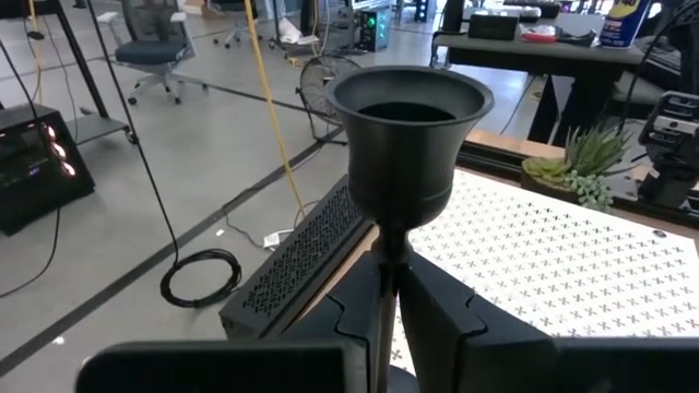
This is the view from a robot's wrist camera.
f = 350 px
What depth would a depth sensor at the camera report for the point at (39, 199) (metres)? Number only.
Answer:
1.82
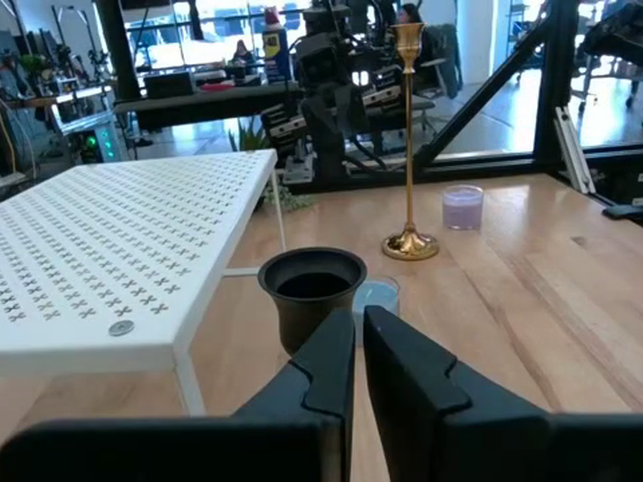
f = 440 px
What depth would a depth sensor at the camera report for the point at (500, 315) (metres)? Number only.
Answer:
0.38
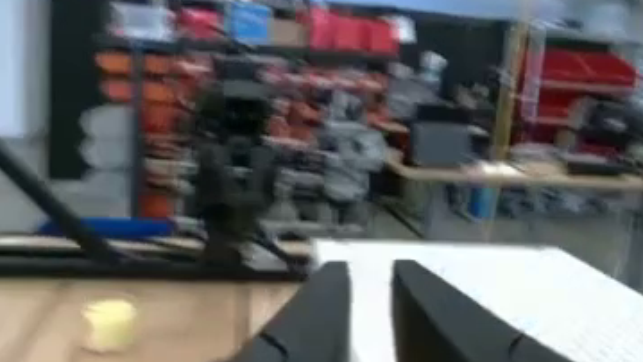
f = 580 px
What depth would a depth sensor at the camera report for the point at (208, 171) (metres)? Number only.
Answer:
0.57
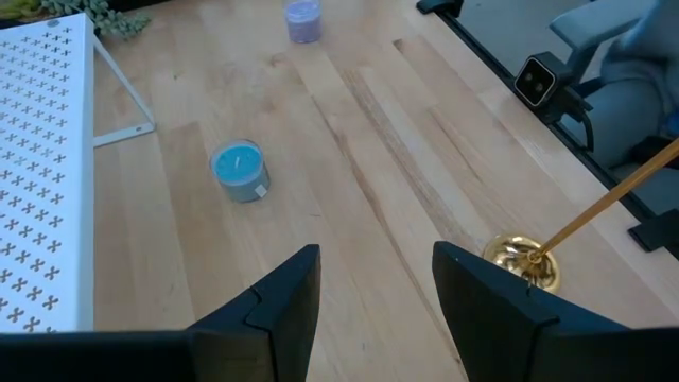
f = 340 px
What depth would a depth sensor at the camera report for the point at (655, 188) (metres)? Number only.
Answer:
0.36
